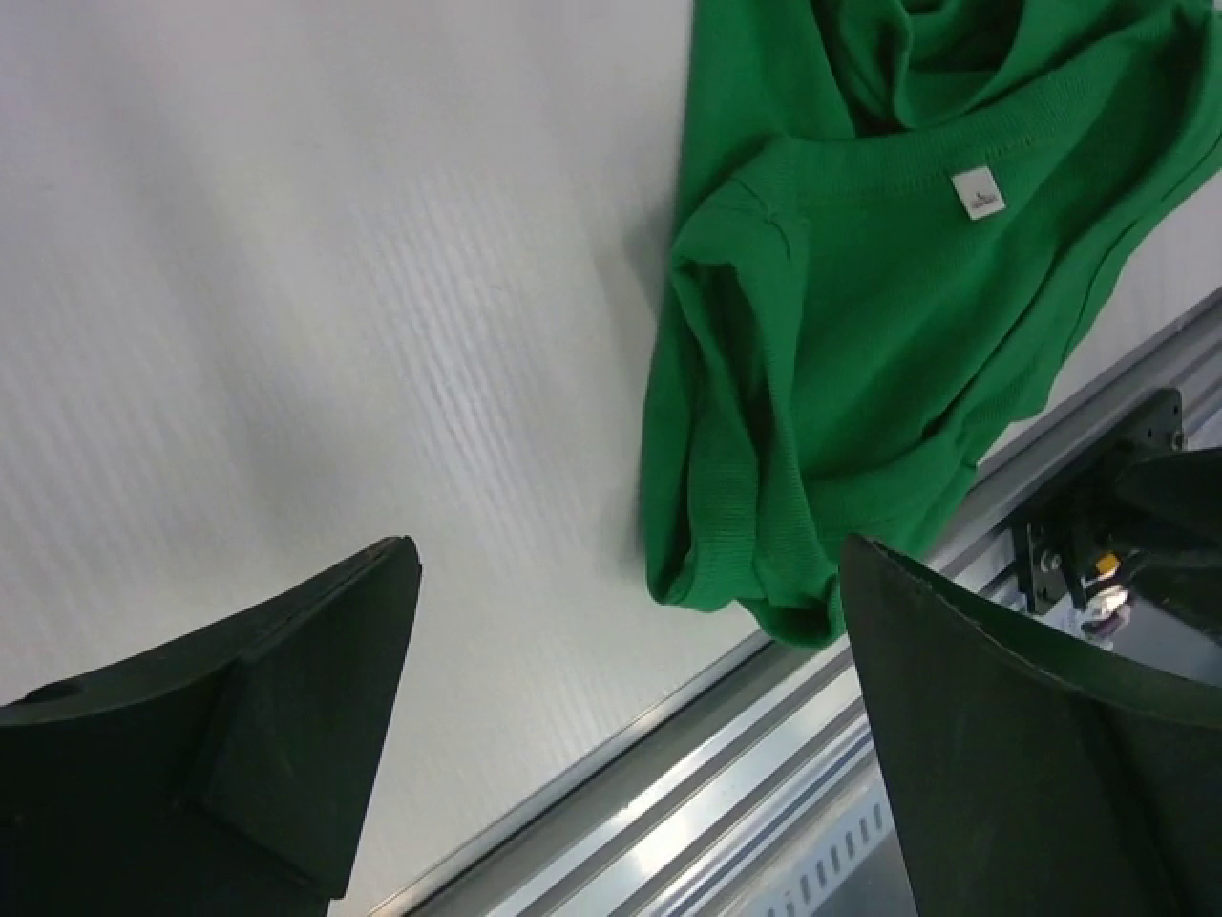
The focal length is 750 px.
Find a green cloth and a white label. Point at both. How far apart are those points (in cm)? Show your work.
Green cloth: pixel (860, 333), depth ≈ 26.4 cm
White label: pixel (978, 190), depth ≈ 25.1 cm
Difference across the image ≈ 5.9 cm
Depth difference = 26.4 - 25.1 = 1.3 cm
Straight-line distance = √(difference across the image² + depth difference²) = √(5.9² + 1.3²) = 6.0 cm
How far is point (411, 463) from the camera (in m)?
0.214
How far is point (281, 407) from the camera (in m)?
0.191
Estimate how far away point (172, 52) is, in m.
0.167
